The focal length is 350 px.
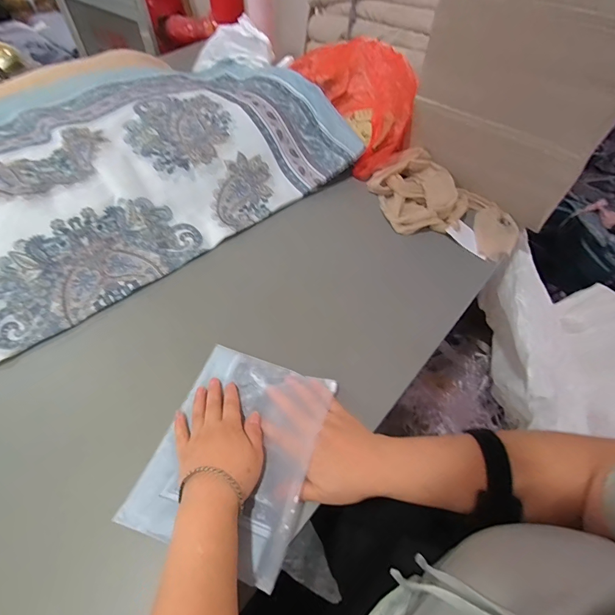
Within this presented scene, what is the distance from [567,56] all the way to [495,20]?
0.120 metres

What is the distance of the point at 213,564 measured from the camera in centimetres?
26.4

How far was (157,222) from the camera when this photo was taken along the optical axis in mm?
580

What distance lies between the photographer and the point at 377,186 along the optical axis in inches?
25.60

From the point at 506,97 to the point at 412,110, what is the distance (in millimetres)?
144

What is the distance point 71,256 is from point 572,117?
0.752 m

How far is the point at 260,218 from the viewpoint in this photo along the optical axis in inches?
24.74

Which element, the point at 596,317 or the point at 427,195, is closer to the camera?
the point at 427,195

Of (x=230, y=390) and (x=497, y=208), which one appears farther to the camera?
(x=497, y=208)

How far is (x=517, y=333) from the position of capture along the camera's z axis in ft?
2.125

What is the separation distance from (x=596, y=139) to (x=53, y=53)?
2804mm

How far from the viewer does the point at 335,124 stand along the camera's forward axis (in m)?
0.709

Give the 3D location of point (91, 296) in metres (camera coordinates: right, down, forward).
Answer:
(-0.326, -0.015, 0.513)

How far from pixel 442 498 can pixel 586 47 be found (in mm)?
576

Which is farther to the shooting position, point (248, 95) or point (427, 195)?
point (248, 95)

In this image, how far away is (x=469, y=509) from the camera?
1.045 feet

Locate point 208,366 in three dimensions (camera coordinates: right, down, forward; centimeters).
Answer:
(-13.1, 7.8, 45.1)

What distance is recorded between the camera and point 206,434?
1.170 ft

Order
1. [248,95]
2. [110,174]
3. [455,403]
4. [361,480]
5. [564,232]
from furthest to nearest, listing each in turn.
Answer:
[564,232], [455,403], [248,95], [110,174], [361,480]

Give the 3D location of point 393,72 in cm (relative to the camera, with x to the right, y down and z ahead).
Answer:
(16.2, -44.5, 68.1)

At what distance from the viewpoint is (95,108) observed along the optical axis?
0.692 metres

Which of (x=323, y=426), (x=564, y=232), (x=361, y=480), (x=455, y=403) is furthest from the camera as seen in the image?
(x=564, y=232)

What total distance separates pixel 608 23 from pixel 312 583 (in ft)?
3.867
